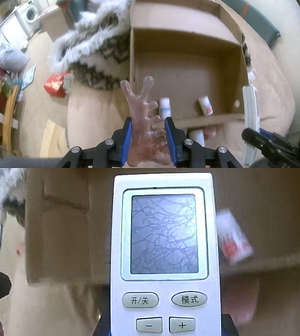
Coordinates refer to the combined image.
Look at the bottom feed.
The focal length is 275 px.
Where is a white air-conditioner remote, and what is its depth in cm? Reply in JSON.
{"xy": [166, 313], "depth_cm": 10.5}
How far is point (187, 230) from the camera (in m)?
0.112
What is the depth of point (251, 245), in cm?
25.7
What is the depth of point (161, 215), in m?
0.114
